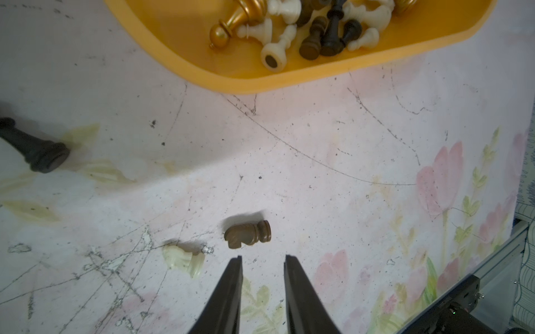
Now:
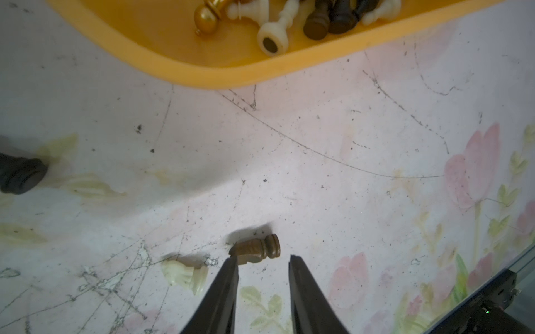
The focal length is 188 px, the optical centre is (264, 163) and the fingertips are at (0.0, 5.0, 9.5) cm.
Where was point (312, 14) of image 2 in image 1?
[307, 39]
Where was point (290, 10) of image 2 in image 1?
[289, 34]
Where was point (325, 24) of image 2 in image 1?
[317, 48]
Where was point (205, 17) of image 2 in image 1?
[219, 34]
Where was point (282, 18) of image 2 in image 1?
[282, 40]
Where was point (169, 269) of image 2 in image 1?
[169, 253]
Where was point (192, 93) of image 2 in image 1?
[202, 96]
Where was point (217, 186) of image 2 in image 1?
[218, 179]
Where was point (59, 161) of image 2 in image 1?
[79, 147]
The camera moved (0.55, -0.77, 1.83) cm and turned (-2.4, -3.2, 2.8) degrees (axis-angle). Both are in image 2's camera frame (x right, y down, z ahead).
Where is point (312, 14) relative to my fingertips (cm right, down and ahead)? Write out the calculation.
In image 1: (307, 39)
Lens distortion: small
Without the rotation = (307, 39) rotated by (2.4, 3.2, -2.8) degrees = (313, 23)
Shift in y = 23 - 14 = 9 px, too small to triangulate
Depth by eye ≈ 11.8 cm
Right of the camera ≈ 3.1 cm
Down from the camera ≈ -8.8 cm
Offset = (right, down, depth) - fingertips = (3.1, -8.8, 11.8) - (0.0, 5.0, 9.5) = (3.1, -13.8, 2.3) cm
If I closed now, would that point be between the fingertips? no
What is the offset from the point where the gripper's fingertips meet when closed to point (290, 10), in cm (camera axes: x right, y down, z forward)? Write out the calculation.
In image 1: (289, 34)
Lens distortion: small
Without the rotation = (289, 34) rotated by (2.4, 3.2, -2.8) degrees = (294, 20)
Shift in y = 20 - 10 = 10 px
Pixels from centre = 20 - 163 = -143 px
Depth = (focal length * move down - pixels from centre * move ahead) / shift = (188 * (-0.77) - (-143) * 1.83) / 10 = (-144.76 - (-261.69)) / 10 = 116.93 / 10 = 11.7 cm
Right of the camera ≈ 1.7 cm
Down from the camera ≈ -8.9 cm
Offset = (right, down, depth) - fingertips = (1.7, -8.9, 11.7) - (0.0, 5.0, 9.5) = (1.7, -13.9, 2.2) cm
If I closed now, would that point be between the fingertips? no
